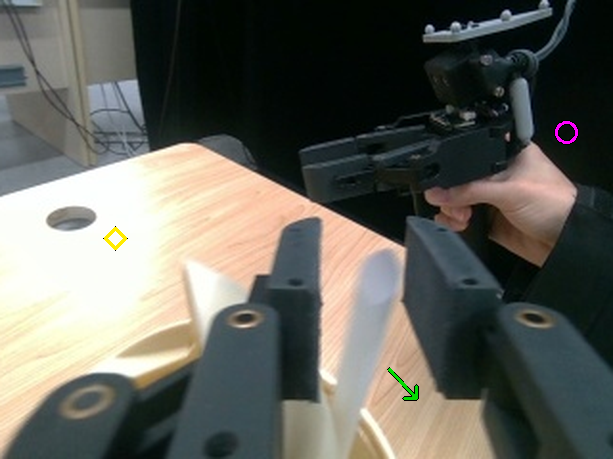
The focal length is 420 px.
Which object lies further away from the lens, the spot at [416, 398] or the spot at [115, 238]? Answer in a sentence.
The spot at [115, 238] lies farther out.
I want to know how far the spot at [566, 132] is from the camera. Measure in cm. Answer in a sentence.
I'd estimate 97.7 cm.
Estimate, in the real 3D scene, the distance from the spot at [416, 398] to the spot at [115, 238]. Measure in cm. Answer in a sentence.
They're about 35.0 cm apart.
